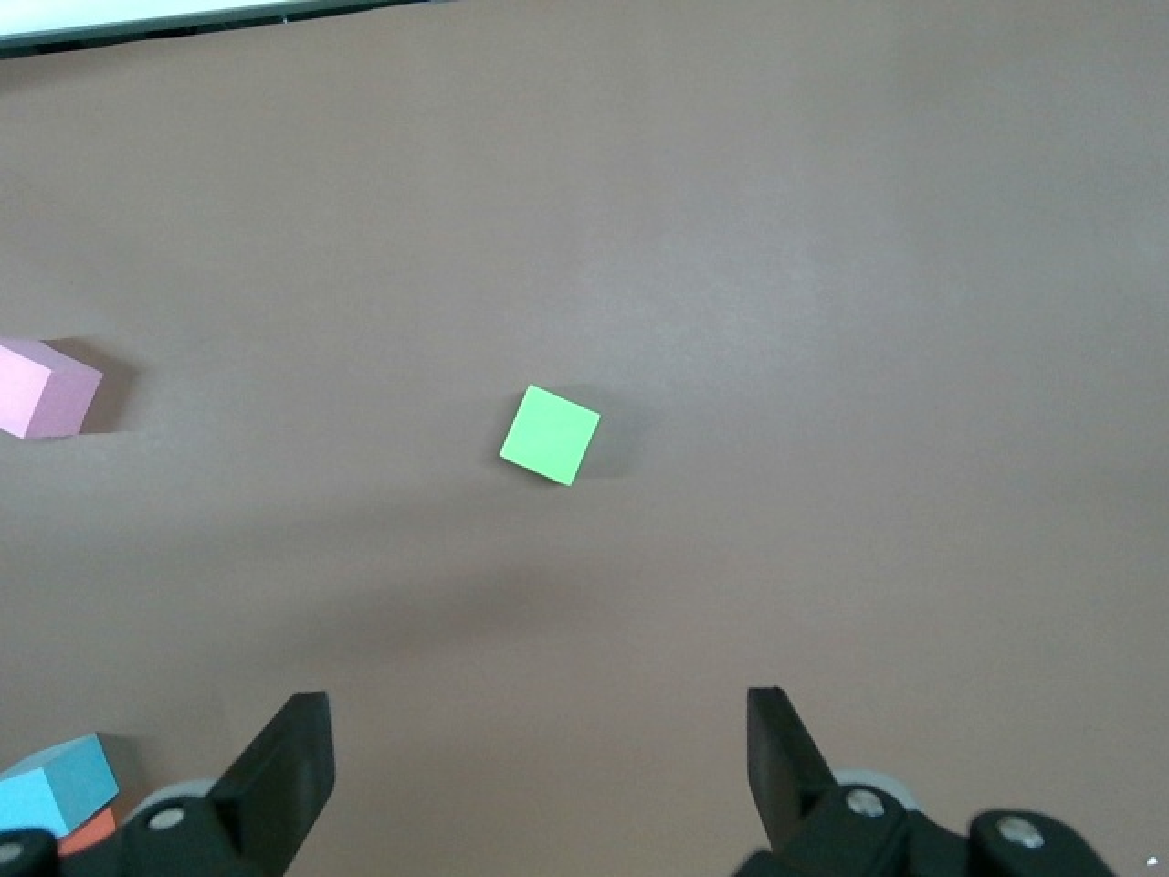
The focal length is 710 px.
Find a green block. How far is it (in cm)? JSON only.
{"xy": [550, 437], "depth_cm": 54.7}
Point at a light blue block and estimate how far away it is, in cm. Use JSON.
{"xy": [63, 784], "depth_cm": 57.0}
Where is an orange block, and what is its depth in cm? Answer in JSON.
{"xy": [95, 823], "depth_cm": 61.0}
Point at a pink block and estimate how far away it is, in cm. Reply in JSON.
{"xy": [46, 388], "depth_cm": 53.9}
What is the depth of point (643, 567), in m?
0.611
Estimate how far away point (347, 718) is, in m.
0.622
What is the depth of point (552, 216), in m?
0.591
